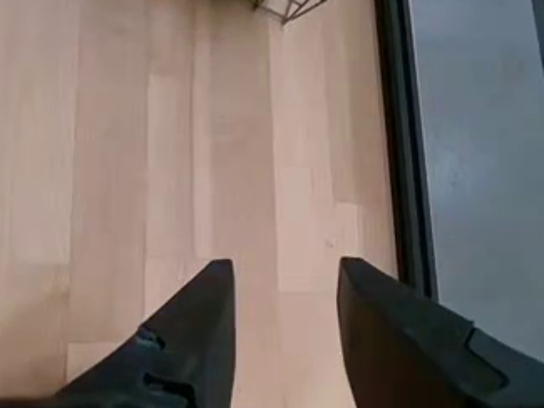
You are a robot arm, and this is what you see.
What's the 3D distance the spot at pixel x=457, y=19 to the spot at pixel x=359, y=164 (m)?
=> 1.541m
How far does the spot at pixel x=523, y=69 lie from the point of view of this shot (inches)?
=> 72.4in
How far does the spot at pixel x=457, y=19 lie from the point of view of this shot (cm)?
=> 177.4cm
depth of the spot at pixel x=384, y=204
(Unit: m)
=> 0.434m
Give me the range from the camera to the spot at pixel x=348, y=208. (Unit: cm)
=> 42.0cm
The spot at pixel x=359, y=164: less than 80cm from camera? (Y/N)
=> Y
